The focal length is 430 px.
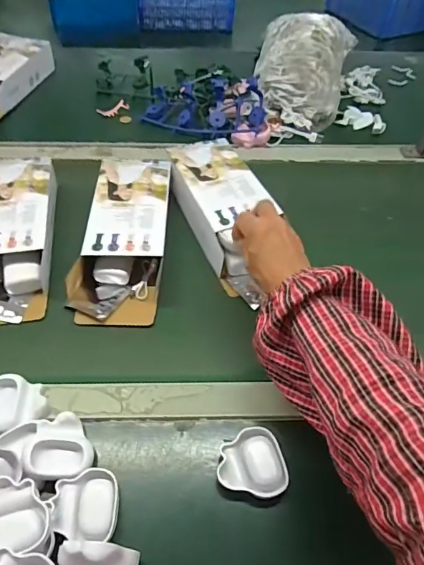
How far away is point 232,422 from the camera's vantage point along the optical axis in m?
0.435

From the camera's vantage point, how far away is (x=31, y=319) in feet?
1.650

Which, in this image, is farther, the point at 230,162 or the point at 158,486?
the point at 230,162

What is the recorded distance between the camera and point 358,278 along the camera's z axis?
38.8 cm

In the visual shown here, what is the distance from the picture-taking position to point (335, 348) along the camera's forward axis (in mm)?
340

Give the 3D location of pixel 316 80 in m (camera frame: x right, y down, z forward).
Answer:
(0.176, -0.341, 0.771)

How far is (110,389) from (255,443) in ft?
0.524

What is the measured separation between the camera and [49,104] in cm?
85.9

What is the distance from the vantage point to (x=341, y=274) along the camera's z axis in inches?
15.16

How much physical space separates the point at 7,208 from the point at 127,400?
29.7 cm

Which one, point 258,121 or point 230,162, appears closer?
point 230,162

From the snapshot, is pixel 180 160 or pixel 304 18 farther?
pixel 304 18

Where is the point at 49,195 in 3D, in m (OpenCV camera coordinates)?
(-0.213, -0.112, 0.571)

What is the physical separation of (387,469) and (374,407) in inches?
1.59

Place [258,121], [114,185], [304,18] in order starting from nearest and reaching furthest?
[114,185]
[258,121]
[304,18]

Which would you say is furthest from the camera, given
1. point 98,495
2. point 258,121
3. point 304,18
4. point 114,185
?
point 304,18

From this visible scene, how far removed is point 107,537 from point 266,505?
14.3cm

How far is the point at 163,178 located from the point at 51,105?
40.3 cm

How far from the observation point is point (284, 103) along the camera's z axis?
0.773 meters

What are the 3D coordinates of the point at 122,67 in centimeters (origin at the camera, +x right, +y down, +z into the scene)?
(-17.3, -40.9, 86.0)

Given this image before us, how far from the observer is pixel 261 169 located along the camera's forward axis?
0.716 m

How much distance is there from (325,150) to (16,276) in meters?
0.535

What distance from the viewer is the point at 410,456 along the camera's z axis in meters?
0.255
